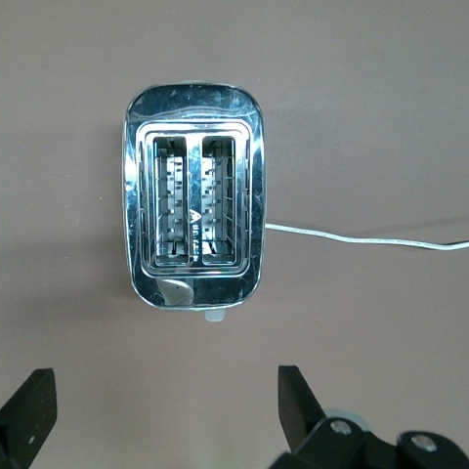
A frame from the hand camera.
To be level with the toaster at (193, 234), the gripper must still advance 26.0cm.
To line the gripper up with the toaster at (193, 234), it should move 1.6cm to the right and 3.1cm up.
